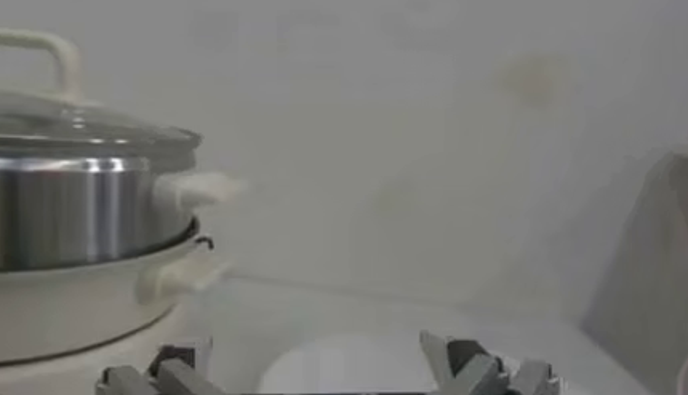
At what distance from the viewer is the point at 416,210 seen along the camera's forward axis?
2.412 feet

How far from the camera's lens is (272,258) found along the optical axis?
2.403ft

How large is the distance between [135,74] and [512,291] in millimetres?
596

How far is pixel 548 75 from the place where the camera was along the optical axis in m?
0.724

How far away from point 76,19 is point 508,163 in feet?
1.994

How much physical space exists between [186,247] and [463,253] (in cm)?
47.2

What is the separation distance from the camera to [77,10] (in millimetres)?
681

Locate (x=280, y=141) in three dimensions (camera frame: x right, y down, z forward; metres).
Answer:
(-0.087, -0.075, 0.715)

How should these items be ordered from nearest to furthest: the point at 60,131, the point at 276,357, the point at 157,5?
the point at 60,131
the point at 276,357
the point at 157,5

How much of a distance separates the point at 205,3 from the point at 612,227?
62.2 cm

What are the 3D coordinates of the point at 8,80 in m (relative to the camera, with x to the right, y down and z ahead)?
(-0.463, -0.162, 0.696)

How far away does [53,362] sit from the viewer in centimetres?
28.8

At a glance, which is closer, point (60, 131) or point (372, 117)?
point (60, 131)

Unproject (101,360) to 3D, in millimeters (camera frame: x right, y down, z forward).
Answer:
(-149, 100, 308)

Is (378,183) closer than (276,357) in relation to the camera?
No

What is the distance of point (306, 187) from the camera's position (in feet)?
2.377

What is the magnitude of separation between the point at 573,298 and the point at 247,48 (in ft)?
1.847

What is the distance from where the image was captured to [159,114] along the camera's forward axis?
0.706 m

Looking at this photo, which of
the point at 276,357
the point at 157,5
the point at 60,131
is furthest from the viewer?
the point at 157,5

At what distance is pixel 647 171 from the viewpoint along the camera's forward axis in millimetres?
750

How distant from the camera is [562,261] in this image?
757 mm

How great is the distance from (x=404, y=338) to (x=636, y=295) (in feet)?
1.231
